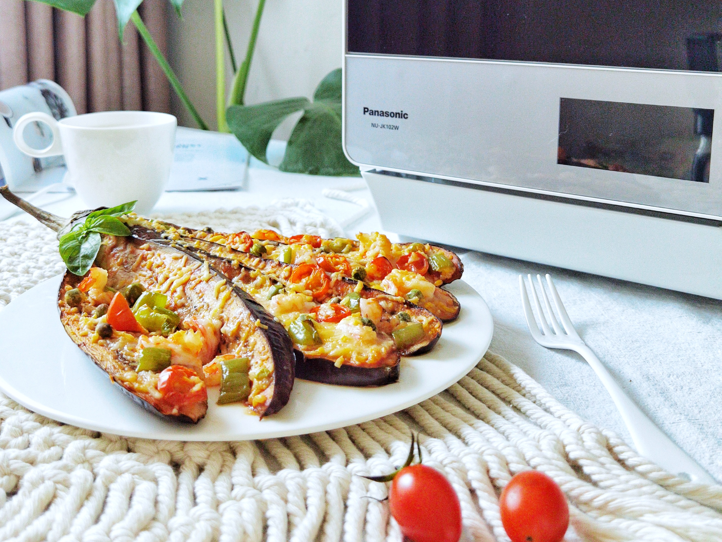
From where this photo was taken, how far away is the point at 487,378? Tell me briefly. Approximately 20.0 in.
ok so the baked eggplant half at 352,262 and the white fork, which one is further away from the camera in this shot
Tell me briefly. the baked eggplant half
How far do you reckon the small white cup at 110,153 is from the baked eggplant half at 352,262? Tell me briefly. approx 8.7 in
